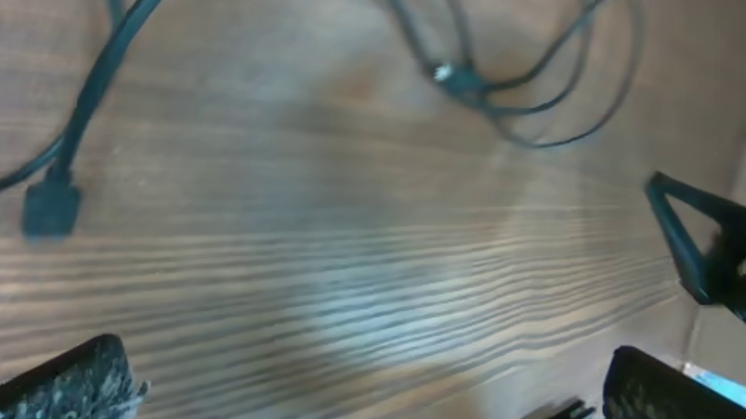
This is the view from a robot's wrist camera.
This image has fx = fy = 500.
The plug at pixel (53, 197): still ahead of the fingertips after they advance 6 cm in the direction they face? Yes
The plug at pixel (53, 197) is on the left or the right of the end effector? Left
